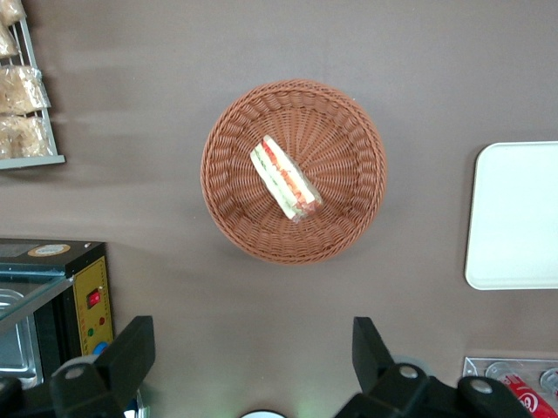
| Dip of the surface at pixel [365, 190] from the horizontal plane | 60° |
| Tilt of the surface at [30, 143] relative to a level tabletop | 11° |
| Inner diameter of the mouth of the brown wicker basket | 274 mm |
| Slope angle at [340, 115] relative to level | 63° |
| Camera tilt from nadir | 13° |
